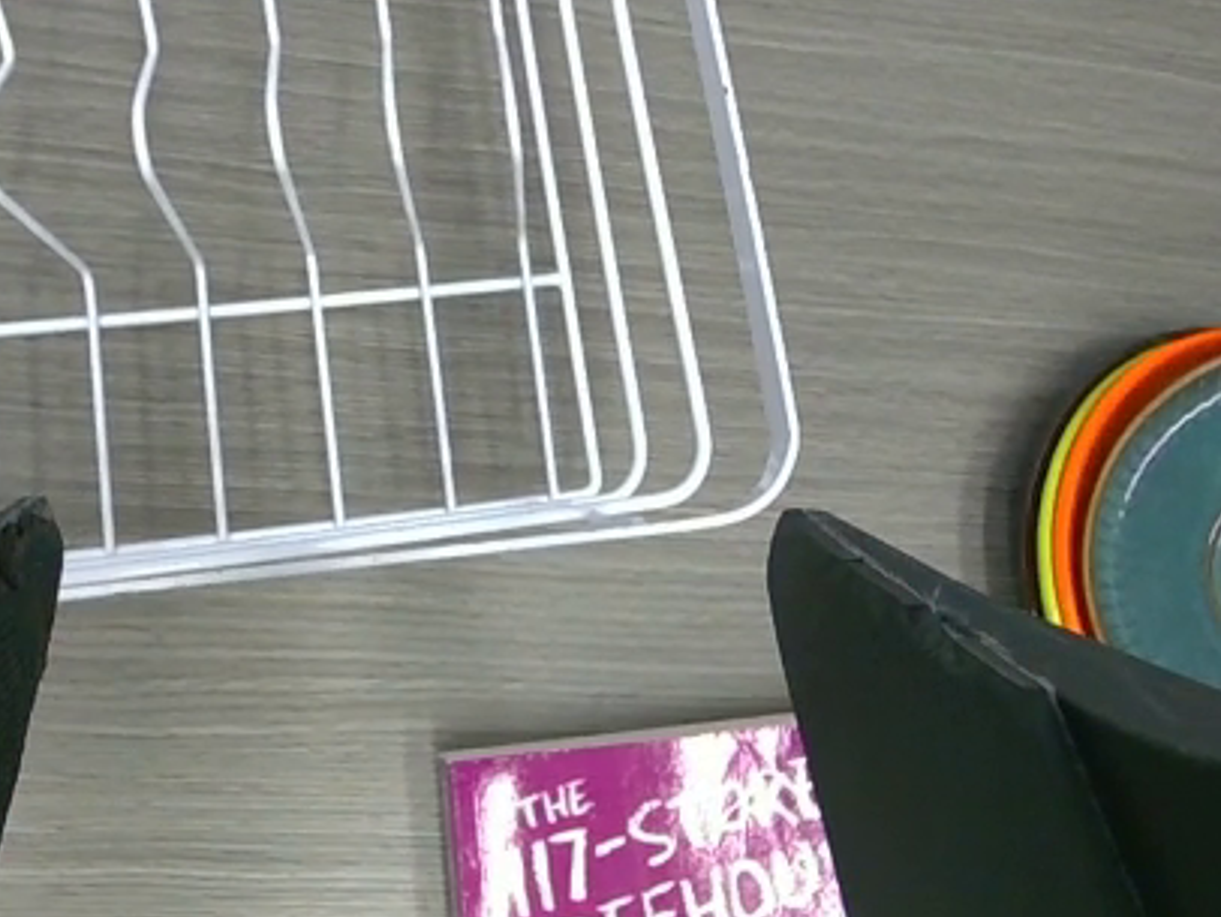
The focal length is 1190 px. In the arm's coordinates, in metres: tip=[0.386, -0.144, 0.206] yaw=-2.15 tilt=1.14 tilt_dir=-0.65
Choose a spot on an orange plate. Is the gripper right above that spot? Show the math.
Orange plate: pixel (1162, 365)
Spot straight below the gripper: (329, 631)
Offset right in the picture ≈ 0.251 m
Offset up in the picture ≈ 0.080 m
Picture right, in the arm's axes = (cos(yaw), sin(yaw)) = (cos(-2.15), sin(-2.15)) = (-0.547, -0.837)
Picture up, in the arm's axes = (-sin(yaw), cos(yaw)) = (0.837, -0.547)
Move = offset right * picture right + offset up * picture up = 0.251 * (-0.547, -0.837) + 0.080 * (0.837, -0.547) = (-0.070, -0.254) m
New position = tip + move = (0.386, -0.144) + (-0.070, -0.254) = (0.316, -0.398) m
Length of the move = sqrt((-0.070)^2 + (-0.254)^2) = 0.263 m
Lined up (within 0.02 m)? 0.263 >= 0.02, so no
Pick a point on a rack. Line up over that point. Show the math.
Rack: pixel (187, 133)
Spot straight below the gripper: (329, 631)
Offset right in the picture ≈ -0.046 m
Offset up in the picture ≈ 0.145 m
Picture right, in the arm's axes = (cos(yaw), sin(yaw)) = (cos(-2.15), sin(-2.15)) = (-0.547, -0.837)
Picture up, in the arm's axes = (-sin(yaw), cos(yaw)) = (0.837, -0.547)
Move = offset right * picture right + offset up * picture up = -0.046 * (-0.547, -0.837) + 0.145 * (0.837, -0.547) = (0.147, -0.041) m
New position = tip + move = (0.386, -0.144) + (0.147, -0.041) = (0.533, -0.185) m
Length of the move = sqrt(0.147^2 + (-0.041)^2) = 0.153 m
Lined up to begin with (within 0.02 m)? 0.153 >= 0.02, so no
